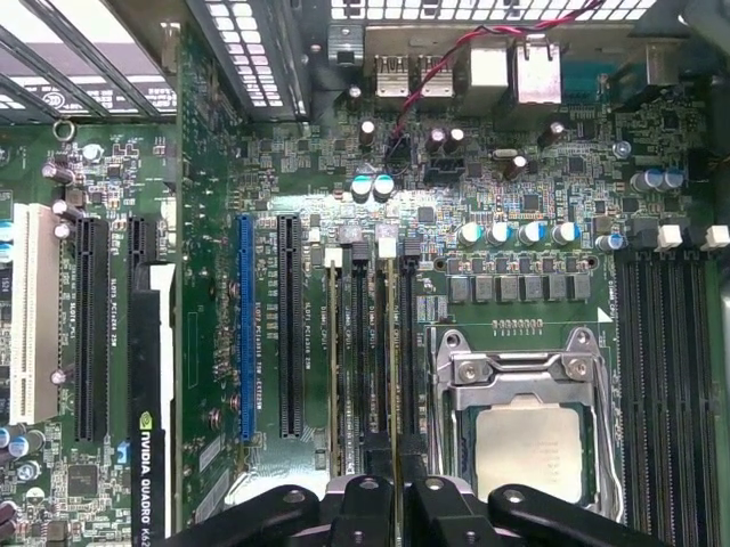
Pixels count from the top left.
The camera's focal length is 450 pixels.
The camera depth at the green motherboard near (536, 245) is 0.193 metres.
The camera depth at the square silver processor near (529, 439) is 0.182 metres.
The camera depth at the surface at (195, 24) is 0.126 metres.
The camera depth at the surface at (587, 107) is 0.198 metres.
The camera depth at the surface at (376, 30) is 0.161 metres.
